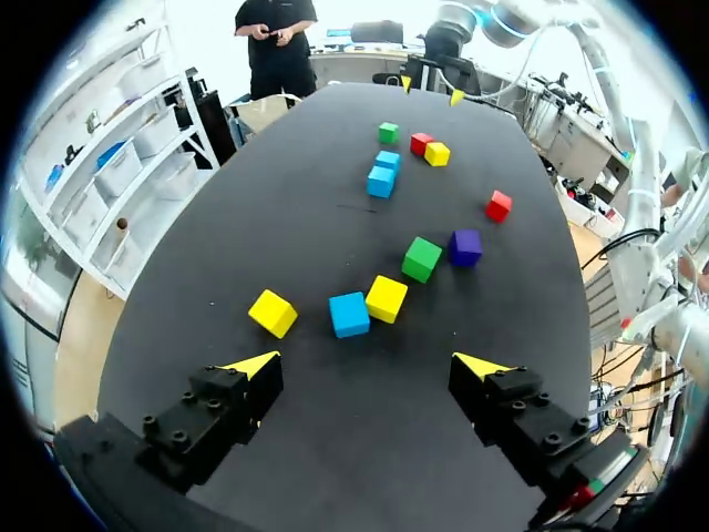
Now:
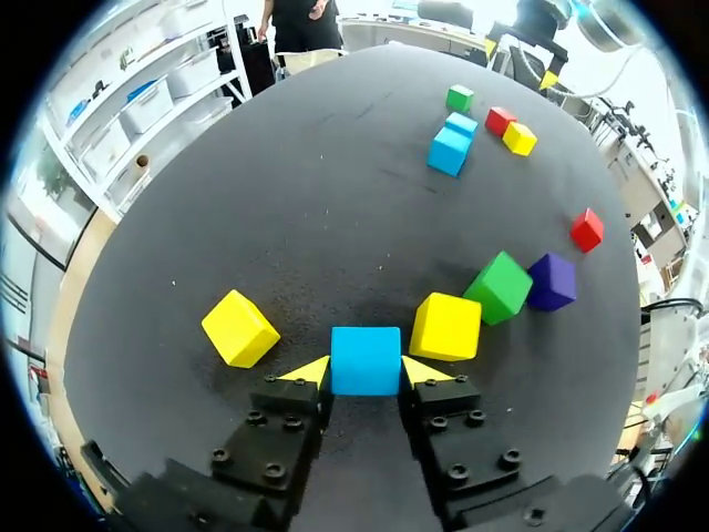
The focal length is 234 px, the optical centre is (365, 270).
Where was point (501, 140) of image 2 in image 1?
[423, 158]
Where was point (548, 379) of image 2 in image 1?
[483, 312]
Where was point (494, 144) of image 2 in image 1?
[418, 163]
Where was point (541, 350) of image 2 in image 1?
[469, 294]
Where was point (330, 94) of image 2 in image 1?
[289, 151]
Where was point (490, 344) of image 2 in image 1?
[428, 294]
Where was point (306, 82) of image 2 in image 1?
[267, 141]
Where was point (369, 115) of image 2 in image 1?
[321, 165]
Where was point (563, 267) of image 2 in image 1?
[467, 235]
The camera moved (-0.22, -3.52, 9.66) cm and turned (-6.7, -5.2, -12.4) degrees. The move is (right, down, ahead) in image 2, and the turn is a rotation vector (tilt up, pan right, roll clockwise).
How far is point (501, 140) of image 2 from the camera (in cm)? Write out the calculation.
Same point in image 1: (423, 158)
Lens distortion: too large to triangulate
Estimated depth ≈ 23.3 cm
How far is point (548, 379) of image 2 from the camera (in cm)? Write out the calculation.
Same point in image 1: (483, 312)
Lens distortion: too large to triangulate
Estimated depth ≈ 12.0 cm
